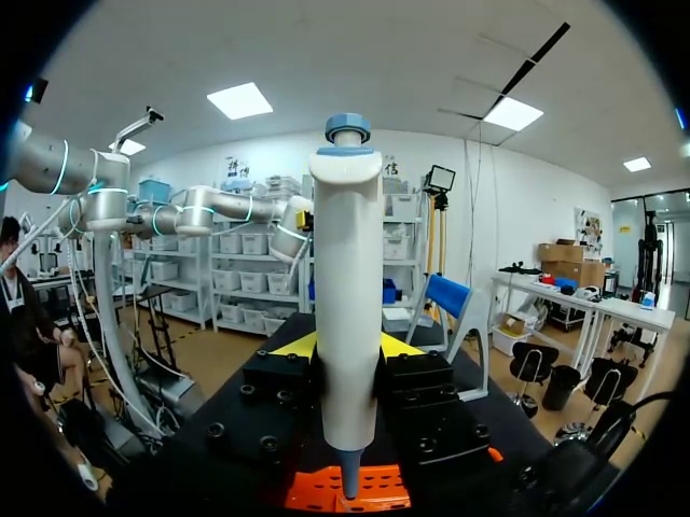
The photo places the point at column 387, row 185 at a depth of 2.68 m.
The photo places the point at column 173, row 155 at a depth of 2.85 m.
The photo places the point at column 162, row 323 at a depth of 1.30 m.
The photo places the point at column 187, row 271 at a depth of 2.79 m.
The photo places the point at column 245, row 302 at a depth of 2.59 m.
The photo places the point at column 192, row 319 at a depth of 2.34 m.
The point at column 297, row 275 is at a depth of 2.38 m.
distance from the point at column 173, row 155 to the point at column 187, row 271 is roughly 2.12 m
